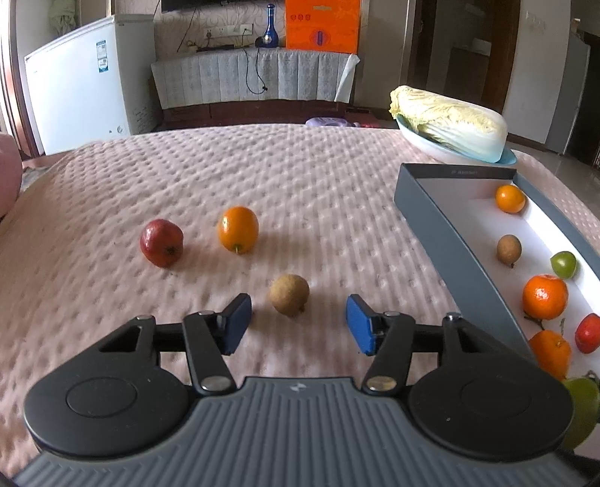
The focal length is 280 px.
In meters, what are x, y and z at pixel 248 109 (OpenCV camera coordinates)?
(-0.310, -0.755, 1.550)

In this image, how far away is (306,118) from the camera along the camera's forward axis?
1604 mm

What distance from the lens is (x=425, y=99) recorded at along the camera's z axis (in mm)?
358

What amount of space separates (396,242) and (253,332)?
0.134 m

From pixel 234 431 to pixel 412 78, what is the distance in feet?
7.611

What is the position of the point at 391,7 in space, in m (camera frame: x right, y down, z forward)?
(0.643, -1.598, 1.396)

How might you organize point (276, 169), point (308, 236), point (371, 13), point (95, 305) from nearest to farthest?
point (95, 305) → point (308, 236) → point (276, 169) → point (371, 13)

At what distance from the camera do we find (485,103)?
2.034 m

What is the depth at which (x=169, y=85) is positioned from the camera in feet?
4.641

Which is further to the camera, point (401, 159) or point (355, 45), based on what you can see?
point (355, 45)

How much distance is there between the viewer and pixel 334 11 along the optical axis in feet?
3.778

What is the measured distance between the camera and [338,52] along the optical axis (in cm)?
134.0

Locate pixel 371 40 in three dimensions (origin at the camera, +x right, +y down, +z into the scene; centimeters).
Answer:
(50.1, -136.3, 157.3)

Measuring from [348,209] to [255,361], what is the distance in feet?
0.525

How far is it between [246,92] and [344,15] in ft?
2.400

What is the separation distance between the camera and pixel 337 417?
0.049m

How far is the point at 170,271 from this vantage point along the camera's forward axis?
18.9 centimetres

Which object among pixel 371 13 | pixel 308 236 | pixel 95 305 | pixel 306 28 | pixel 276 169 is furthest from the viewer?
pixel 371 13

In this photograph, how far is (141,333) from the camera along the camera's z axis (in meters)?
0.082

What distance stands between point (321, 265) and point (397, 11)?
211.7 cm

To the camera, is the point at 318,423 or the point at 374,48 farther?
the point at 374,48

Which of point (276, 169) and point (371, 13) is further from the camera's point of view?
point (371, 13)

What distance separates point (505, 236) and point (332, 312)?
163 millimetres
